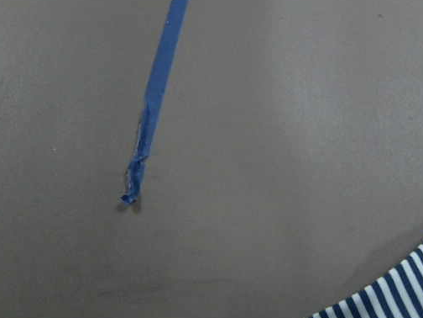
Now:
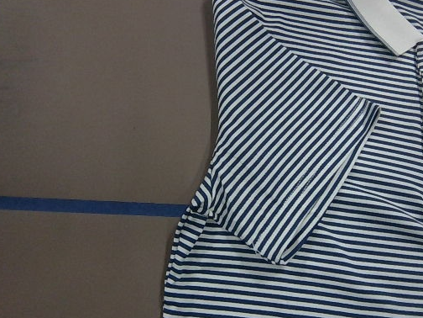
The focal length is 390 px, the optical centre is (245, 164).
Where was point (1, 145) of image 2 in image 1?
out of view
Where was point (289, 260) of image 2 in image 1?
out of view
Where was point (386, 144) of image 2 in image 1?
out of view
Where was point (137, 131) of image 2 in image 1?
out of view
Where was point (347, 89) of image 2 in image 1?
out of view
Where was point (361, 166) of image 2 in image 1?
out of view
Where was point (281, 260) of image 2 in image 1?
out of view
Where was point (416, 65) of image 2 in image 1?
out of view
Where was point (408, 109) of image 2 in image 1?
out of view
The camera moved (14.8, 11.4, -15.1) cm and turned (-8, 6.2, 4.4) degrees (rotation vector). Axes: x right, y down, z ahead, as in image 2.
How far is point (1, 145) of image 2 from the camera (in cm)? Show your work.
Same point in image 1: out of view, so can't triangulate
Depth ≈ 30.2 cm
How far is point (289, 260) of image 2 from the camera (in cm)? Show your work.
Same point in image 1: out of view, so can't triangulate
Depth ≈ 29.5 cm
